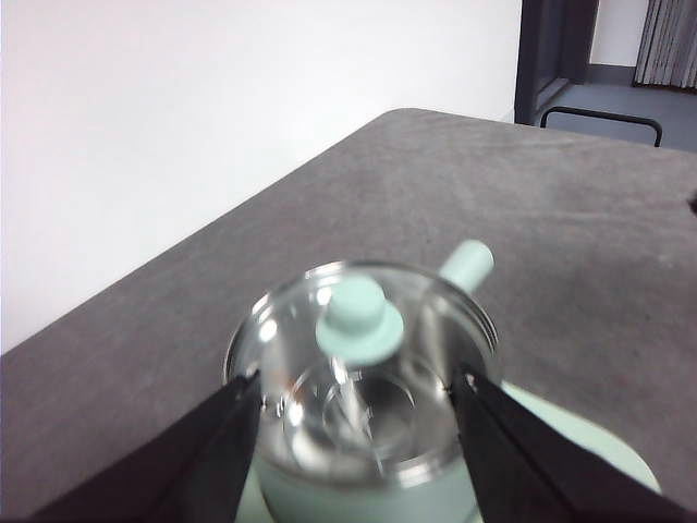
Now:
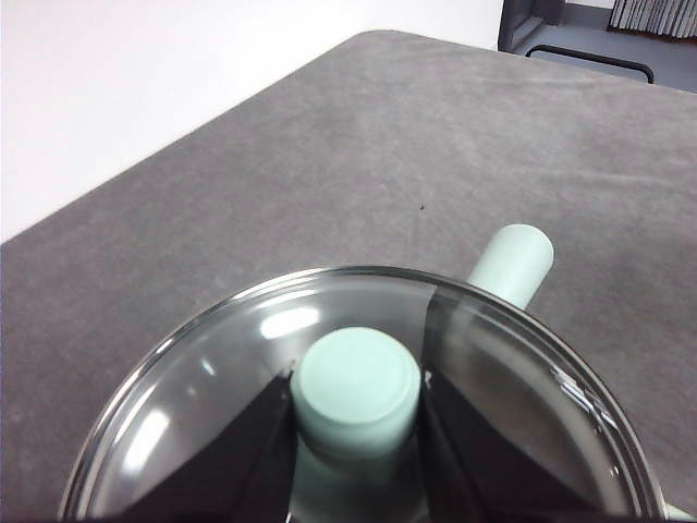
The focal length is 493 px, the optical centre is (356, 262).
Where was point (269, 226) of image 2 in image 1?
[315, 257]
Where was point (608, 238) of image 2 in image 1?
[568, 260]
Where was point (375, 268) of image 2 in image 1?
[374, 262]
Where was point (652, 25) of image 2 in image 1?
[676, 79]
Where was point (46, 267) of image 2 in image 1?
[161, 289]
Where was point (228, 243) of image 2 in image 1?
[285, 270]
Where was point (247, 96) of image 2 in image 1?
[298, 165]
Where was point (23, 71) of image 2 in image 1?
[150, 156]
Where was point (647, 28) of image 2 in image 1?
[671, 83]
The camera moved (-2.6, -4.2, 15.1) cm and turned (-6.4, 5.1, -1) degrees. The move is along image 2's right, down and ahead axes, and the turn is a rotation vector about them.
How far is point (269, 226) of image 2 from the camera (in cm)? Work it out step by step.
In image 1: (315, 257)
Lens distortion: small
With the camera's turn undone = (315, 257) rotated by (6.4, -5.1, 1) degrees = (270, 200)
Disparity in y = 200 - 226 = -26 px
Pixels from centre = 200 - 262 = -62 px
Depth = (focal length × move down - pixels from centre × move ahead) / disparity = (493 × (-4.2) - (-62) × 15.1) / (-26) = (-2070.6 - (-936.2)) / (-26) = -1134.4 / (-26) = 43.6 cm
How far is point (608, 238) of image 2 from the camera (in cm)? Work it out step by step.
In image 1: (568, 260)
Lens distortion: small
With the camera's turn undone = (568, 260) rotated by (6.4, -5.1, 1) degrees = (519, 209)
Disparity in x = 519 - 608 = -89 px
Pixels from centre = 519 - 356 = 163 px
Depth = (focal length × move right - pixels from centre × move ahead) / disparity = (493 × (-2.6) - 163 × 15.1) / (-89) = (-1281.8 - 2461.3) / (-89) = -3743.1 / (-89) = 42.1 cm
